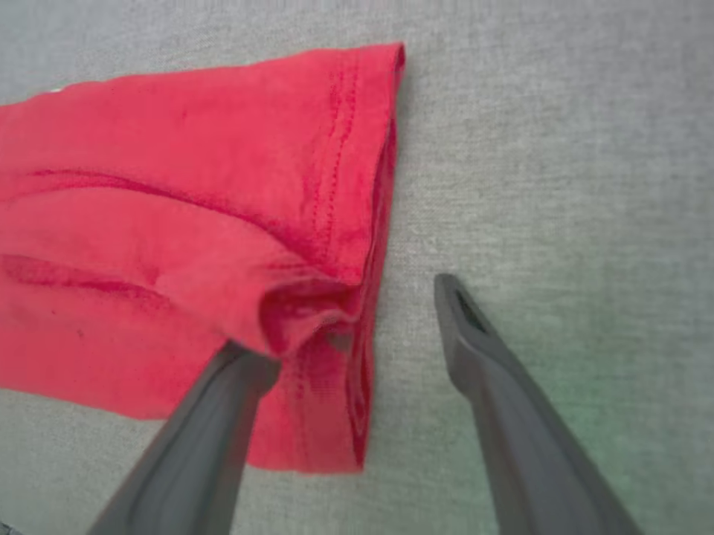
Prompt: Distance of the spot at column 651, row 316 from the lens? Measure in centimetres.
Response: 8.8 centimetres

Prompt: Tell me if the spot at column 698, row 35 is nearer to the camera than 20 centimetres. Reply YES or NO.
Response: YES

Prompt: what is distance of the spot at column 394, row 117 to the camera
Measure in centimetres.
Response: 11.1 centimetres

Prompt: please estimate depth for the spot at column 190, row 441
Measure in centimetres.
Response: 6.2 centimetres

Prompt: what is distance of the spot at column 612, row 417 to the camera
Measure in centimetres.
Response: 8.8 centimetres

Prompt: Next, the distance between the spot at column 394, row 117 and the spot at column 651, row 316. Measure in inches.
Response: 3.5 inches

